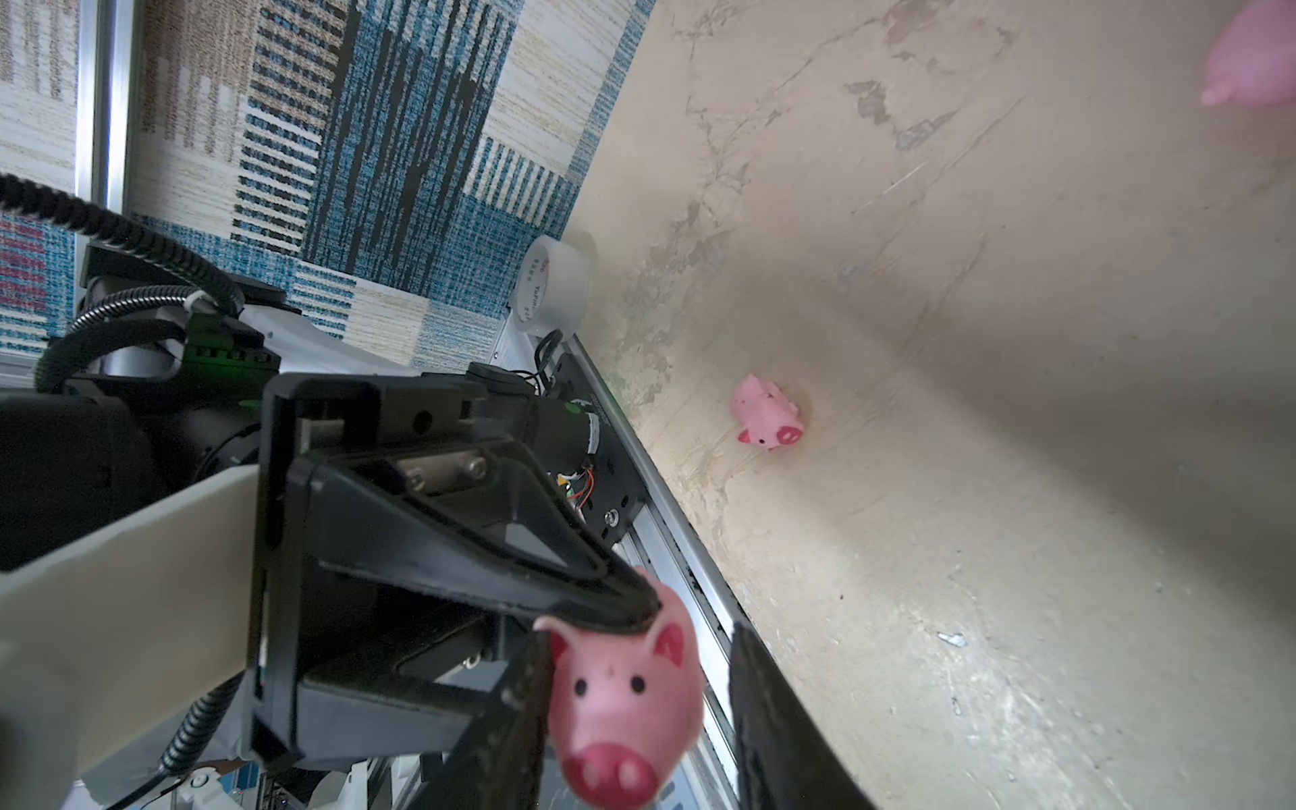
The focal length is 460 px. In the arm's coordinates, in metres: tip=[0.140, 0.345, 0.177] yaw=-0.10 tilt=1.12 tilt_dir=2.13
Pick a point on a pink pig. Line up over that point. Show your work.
Pink pig: at (626, 700)
Spot straight below the gripper: (635, 659)
Gap right in the picture ≈ 0.005 m
Gap up in the picture ≈ -0.006 m
Picture right, in the arm's axes = (cos(yaw), sin(yaw)) = (cos(-0.10), sin(-0.10)) = (0.995, -0.100)
Picture up, in the arm's axes = (-sin(yaw), cos(yaw)) = (0.100, 0.995)
Move = gap right · picture right + gap up · picture up = 0.005 · (0.995, -0.100) + (-0.006) · (0.100, 0.995) = (0.004, -0.006) m
Target = tip + move = (0.140, 0.345) + (0.004, -0.006) = (0.144, 0.339) m
Length of the move = √(0.004² + (-0.006)²) = 0.007 m
Already lined up (within 0.02 m)? 0.007 < 0.02, so yes
